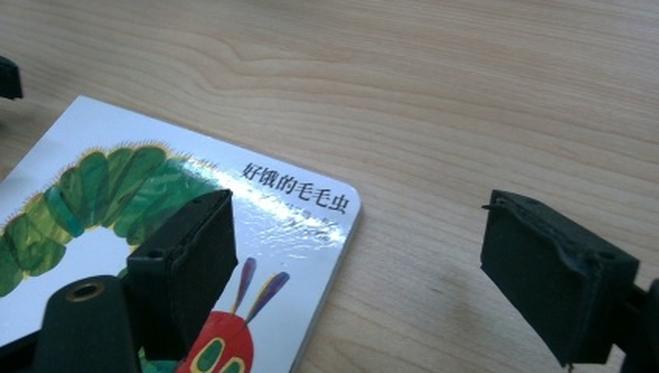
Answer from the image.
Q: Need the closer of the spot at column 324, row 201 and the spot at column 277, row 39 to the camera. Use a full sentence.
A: In this photo, of the spot at column 324, row 201 and the spot at column 277, row 39, the one closer to the camera is the spot at column 324, row 201.
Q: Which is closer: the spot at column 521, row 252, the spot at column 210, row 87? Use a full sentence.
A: In the comparison between the spot at column 521, row 252 and the spot at column 210, row 87, the closer to the camera is the spot at column 521, row 252.
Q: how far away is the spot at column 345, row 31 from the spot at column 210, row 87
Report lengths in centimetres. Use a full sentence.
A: In the real scene, the spot at column 210, row 87 and the spot at column 345, row 31 are separated by 8.8 centimetres, point to point.
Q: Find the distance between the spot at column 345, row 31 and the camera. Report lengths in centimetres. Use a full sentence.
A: The spot at column 345, row 31 sits 20.2 centimetres from the camera.
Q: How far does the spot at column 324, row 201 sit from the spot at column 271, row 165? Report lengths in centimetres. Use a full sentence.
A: Taking depth into account, the spot at column 271, row 165 and the spot at column 324, row 201 are 3.1 centimetres apart.
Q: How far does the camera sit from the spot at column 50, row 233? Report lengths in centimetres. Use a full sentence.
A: By my estimate, the spot at column 50, row 233 is 15.3 centimetres from the camera.
